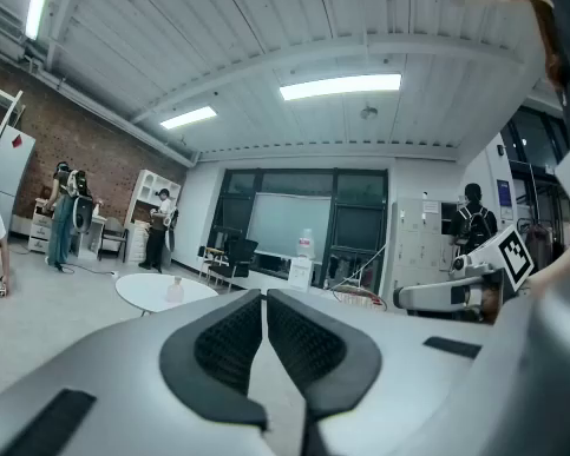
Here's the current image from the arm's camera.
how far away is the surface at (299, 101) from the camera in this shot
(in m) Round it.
Around 2.00 m
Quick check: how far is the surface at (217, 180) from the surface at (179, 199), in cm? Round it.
Around 118 cm
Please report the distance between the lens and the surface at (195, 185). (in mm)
Around 3899 mm
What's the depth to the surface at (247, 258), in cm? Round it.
Around 279 cm
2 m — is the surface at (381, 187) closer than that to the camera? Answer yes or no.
No
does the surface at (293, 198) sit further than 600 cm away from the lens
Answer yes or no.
No
